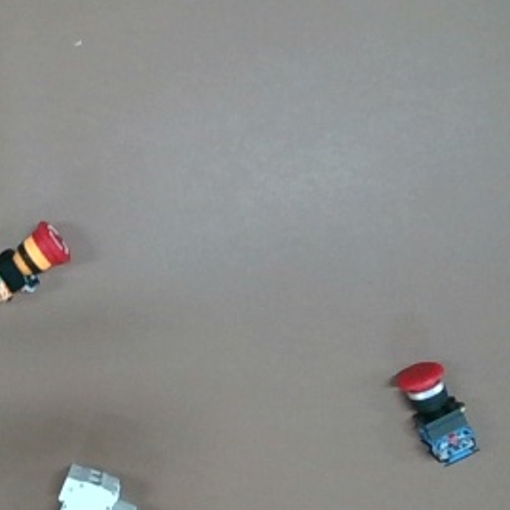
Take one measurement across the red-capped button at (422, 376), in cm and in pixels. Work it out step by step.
Real size ≈ 3.8 cm
Edges: (399, 388), (443, 366)
Size in pixels = √((443 − 399)² + (388 − 366)²) = 49 px
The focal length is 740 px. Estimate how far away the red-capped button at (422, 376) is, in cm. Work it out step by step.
Depth = focal length × real size ÷ size in pixels = 740 × 3.8 ÷ 49 = 57.4 cm
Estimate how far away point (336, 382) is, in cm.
60.9
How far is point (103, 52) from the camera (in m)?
0.587
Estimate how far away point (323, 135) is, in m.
0.590
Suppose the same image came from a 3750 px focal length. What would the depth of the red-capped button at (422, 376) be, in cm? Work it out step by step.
Depth = focal length × real size ÷ size in pixels = 3750 × 3.8 ÷ 49 = 290.8 cm
